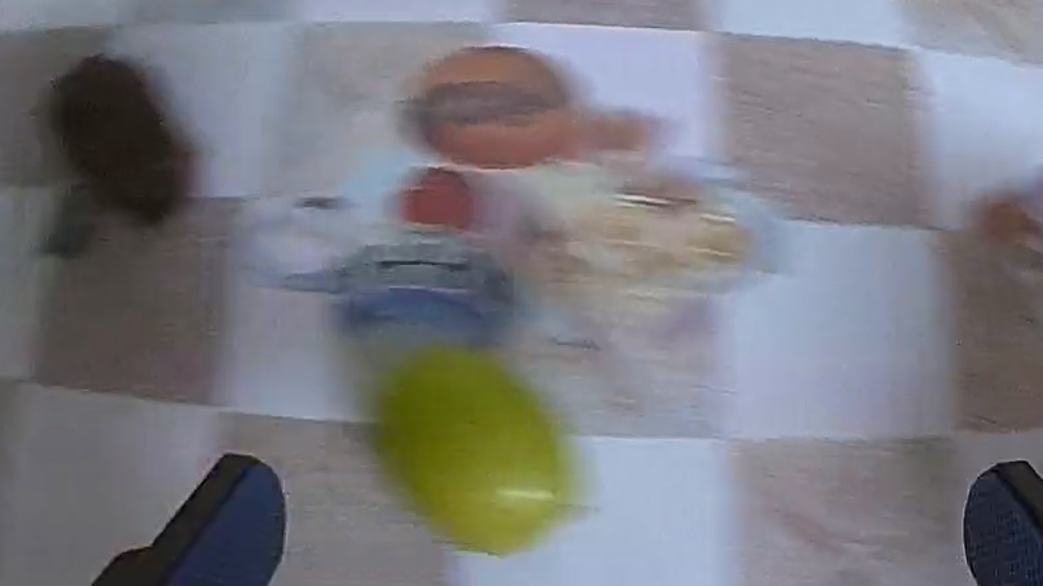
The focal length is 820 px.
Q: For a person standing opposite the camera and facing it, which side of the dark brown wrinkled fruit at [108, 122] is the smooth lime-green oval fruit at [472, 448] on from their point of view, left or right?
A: Left
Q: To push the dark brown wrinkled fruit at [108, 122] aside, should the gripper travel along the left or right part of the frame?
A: Left
